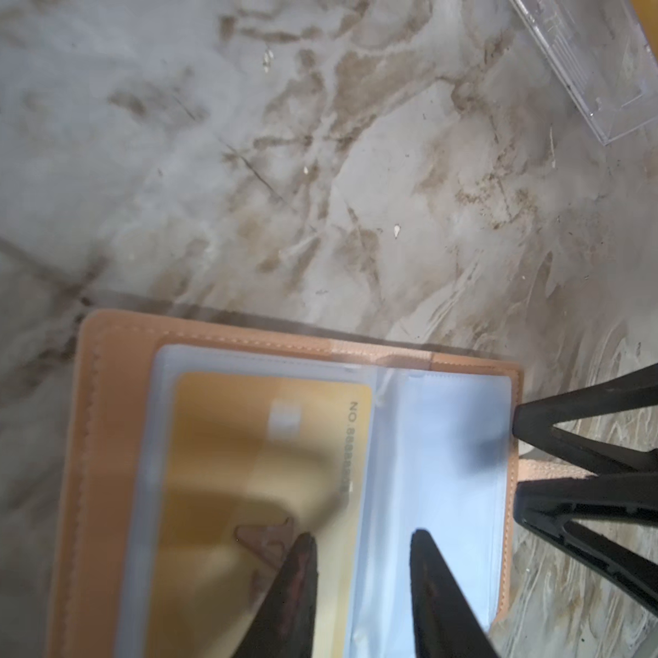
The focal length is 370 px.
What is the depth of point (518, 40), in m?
0.16
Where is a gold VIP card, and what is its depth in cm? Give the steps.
Position in the image: (266, 458)
Edge pixels: (161, 510), (356, 532)
Span in pixels = sqrt((356 - 161)**2 + (532 - 510)**2) = 196 px
Physical span ~ 5.6 cm
Distance = focal length * physical span / span in pixels = 370 * 5.6 / 196 = 10.6 cm
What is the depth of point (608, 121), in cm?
20.5
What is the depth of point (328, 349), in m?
0.11
